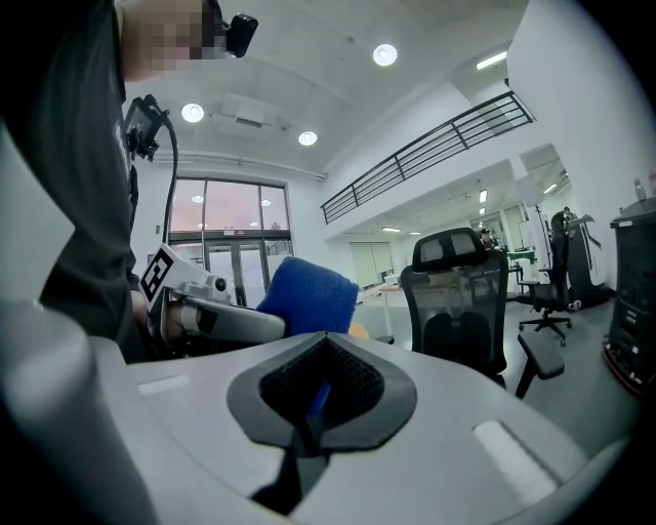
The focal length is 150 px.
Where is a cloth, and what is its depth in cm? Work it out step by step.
Position in the image: (305, 295)
Opposite edges: (269, 289), (351, 319)
Size in pixels = sqrt((351 - 269)^2 + (319 - 289)^2) = 87 px
Actual size: about 8.0 cm
Depth = focal length * actual size / size in pixels = 150 * 8.0 / 87 = 13.8 cm
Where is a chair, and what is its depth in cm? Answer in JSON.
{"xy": [455, 303], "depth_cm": 57.8}
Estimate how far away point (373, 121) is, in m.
3.455
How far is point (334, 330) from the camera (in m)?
0.124
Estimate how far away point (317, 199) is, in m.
5.450
